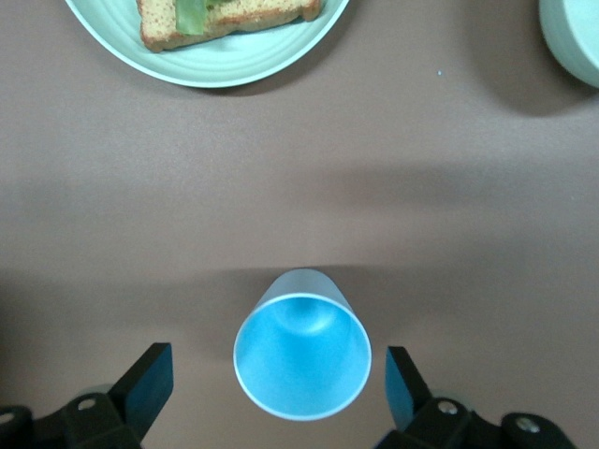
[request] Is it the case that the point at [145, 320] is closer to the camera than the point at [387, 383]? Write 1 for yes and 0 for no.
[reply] 0
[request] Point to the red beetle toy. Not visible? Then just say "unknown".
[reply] unknown
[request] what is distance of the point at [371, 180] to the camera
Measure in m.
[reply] Approx. 0.266 m
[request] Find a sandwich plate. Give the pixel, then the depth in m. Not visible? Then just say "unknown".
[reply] [215, 64], 0.246 m
